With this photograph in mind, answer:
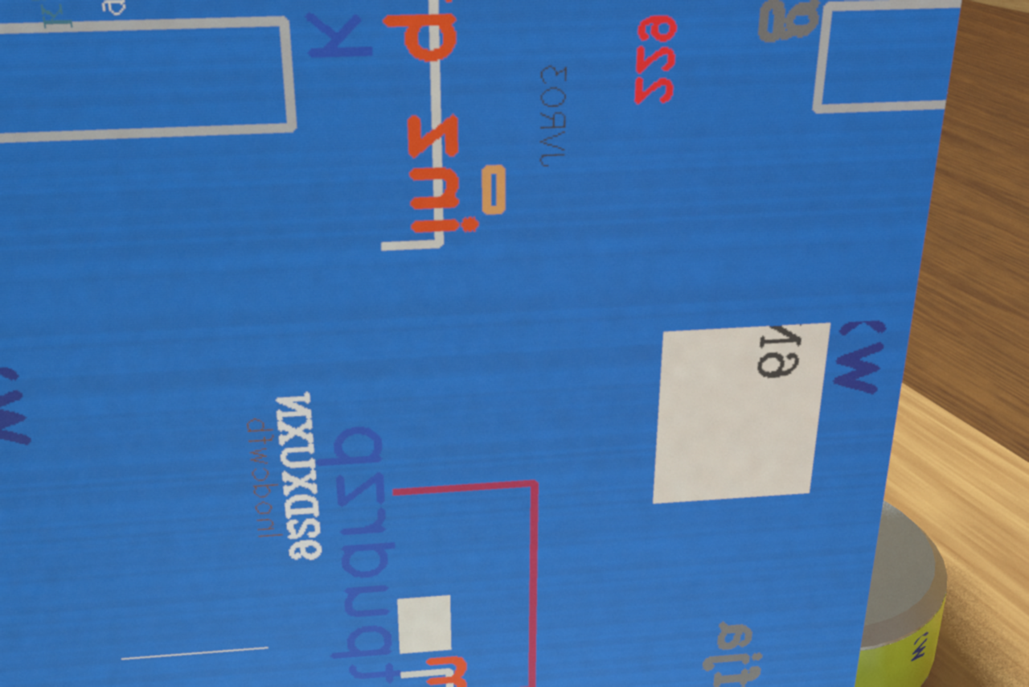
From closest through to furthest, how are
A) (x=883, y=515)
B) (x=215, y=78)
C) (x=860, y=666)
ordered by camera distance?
1. (x=215, y=78)
2. (x=860, y=666)
3. (x=883, y=515)

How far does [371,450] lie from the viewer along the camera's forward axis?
256mm

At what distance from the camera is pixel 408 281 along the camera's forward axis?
241 mm

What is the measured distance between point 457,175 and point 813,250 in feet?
0.221

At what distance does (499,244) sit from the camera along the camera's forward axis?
9.43 inches

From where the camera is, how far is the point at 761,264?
0.248m

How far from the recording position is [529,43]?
22.3 centimetres

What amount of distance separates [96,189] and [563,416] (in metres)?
0.094

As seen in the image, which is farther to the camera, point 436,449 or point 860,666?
point 860,666

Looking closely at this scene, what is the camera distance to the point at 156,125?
222 millimetres

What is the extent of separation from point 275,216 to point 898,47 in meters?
0.111

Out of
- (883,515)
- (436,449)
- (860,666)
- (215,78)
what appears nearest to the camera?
(215,78)

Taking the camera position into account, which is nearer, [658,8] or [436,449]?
[658,8]

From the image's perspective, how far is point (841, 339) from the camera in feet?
0.844

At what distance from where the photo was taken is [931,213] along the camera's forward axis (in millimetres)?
2503

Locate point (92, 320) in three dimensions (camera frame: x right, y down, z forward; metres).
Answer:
(-0.074, -0.004, 0.237)

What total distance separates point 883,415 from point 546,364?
0.227 feet

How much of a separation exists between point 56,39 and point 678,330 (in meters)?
0.119

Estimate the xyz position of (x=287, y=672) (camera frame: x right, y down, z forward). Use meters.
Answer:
(-0.047, 0.068, 0.278)

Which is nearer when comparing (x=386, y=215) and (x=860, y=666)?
(x=386, y=215)

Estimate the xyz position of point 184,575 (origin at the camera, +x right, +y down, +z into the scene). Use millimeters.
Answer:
(-64, 45, 264)

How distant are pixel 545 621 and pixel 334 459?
0.194ft

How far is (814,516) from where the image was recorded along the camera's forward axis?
276mm
